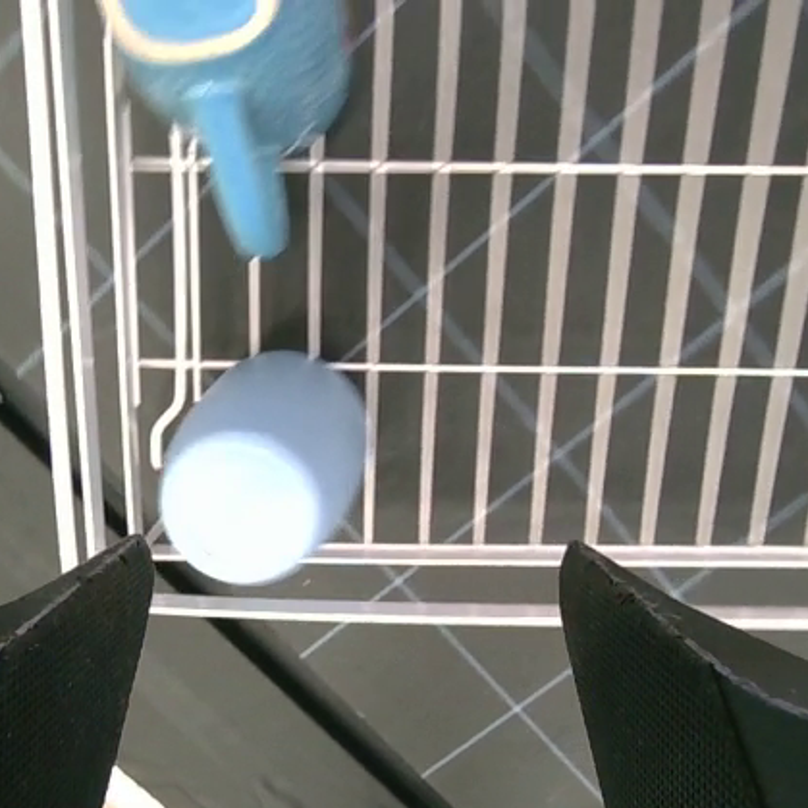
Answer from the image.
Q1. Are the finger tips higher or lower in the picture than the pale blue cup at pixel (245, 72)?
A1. Lower.

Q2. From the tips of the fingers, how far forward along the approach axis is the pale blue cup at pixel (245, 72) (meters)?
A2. 0.146 meters.

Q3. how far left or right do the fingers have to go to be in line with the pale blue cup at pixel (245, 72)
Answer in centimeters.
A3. 3.3 centimeters to the left.

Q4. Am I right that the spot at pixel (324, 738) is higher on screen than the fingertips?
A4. No.

